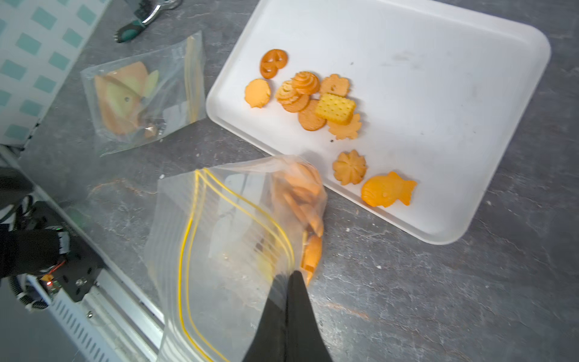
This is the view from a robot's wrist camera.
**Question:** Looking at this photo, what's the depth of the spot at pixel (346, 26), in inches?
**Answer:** 12 inches

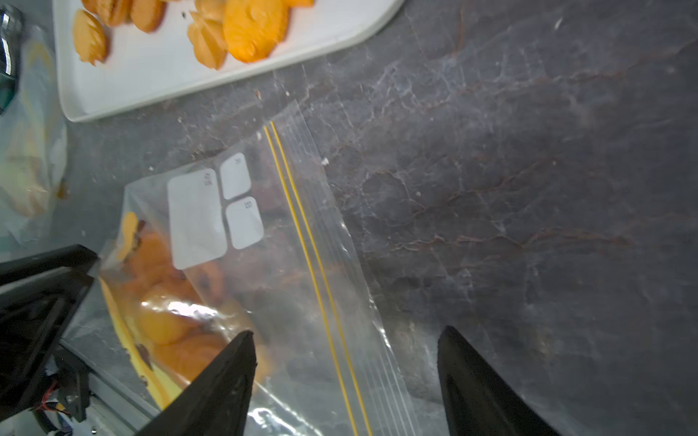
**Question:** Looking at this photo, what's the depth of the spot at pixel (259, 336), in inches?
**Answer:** 7 inches

